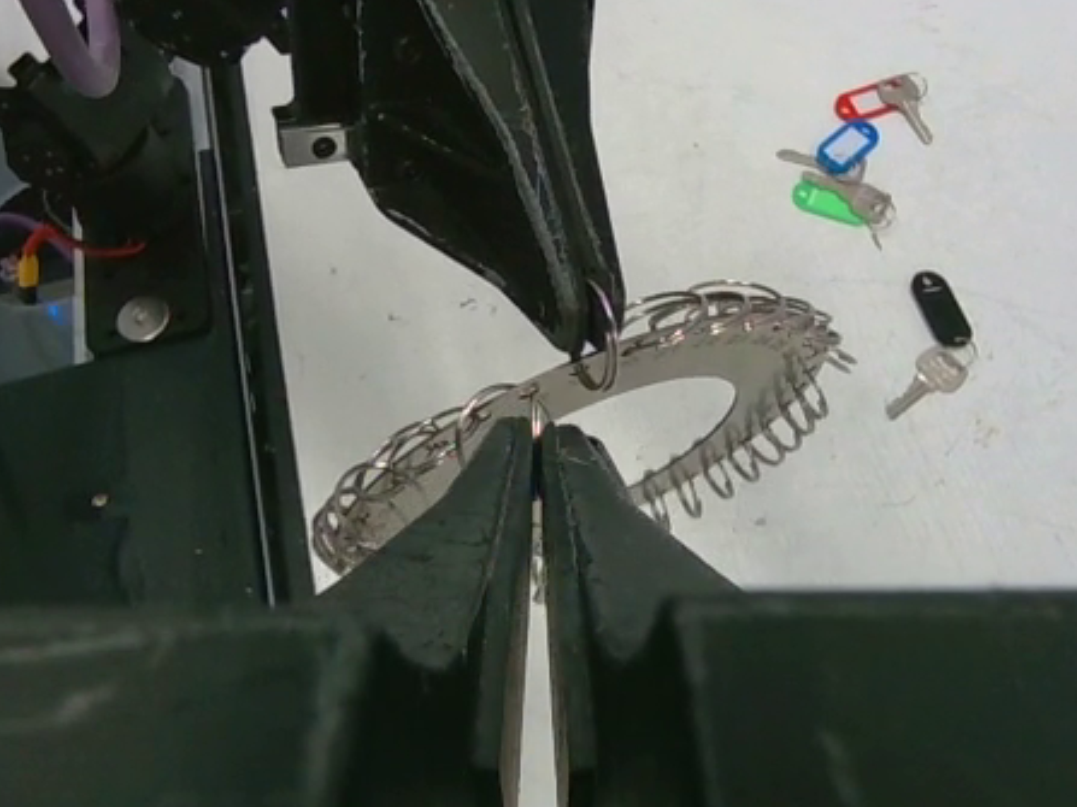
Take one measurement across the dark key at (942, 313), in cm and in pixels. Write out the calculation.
Physical span ≈ 4.5 cm
Opposite edges: (923, 274), (958, 345)
Span in pixels = sqrt((958 - 923)^2 + (345 - 274)^2) = 79 px
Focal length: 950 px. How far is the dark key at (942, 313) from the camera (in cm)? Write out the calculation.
Depth = focal length * physical span / span in pixels = 950 * 4.5 / 79 = 54.1 cm
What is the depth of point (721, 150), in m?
0.586
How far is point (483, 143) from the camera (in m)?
0.201
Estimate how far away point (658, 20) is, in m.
0.642
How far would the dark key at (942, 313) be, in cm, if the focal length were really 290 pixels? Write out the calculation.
Depth = focal length * physical span / span in pixels = 290 * 4.5 / 79 = 16.5 cm
